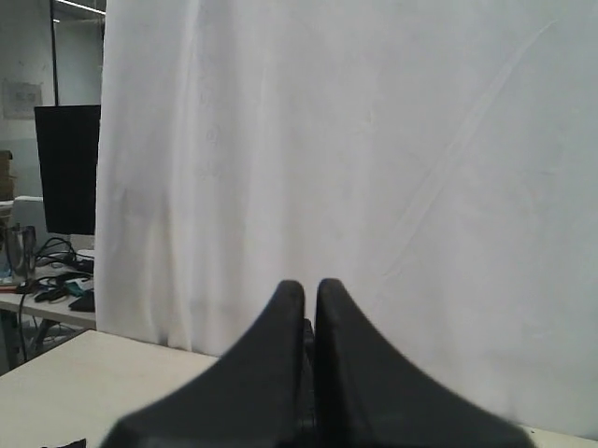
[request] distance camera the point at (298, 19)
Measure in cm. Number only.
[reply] 83.2
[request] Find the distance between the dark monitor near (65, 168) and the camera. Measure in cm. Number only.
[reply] 135.4
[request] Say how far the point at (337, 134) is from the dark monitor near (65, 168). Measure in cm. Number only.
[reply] 91.2
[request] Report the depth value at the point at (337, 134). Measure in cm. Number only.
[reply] 83.2
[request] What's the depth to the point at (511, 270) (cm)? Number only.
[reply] 76.6
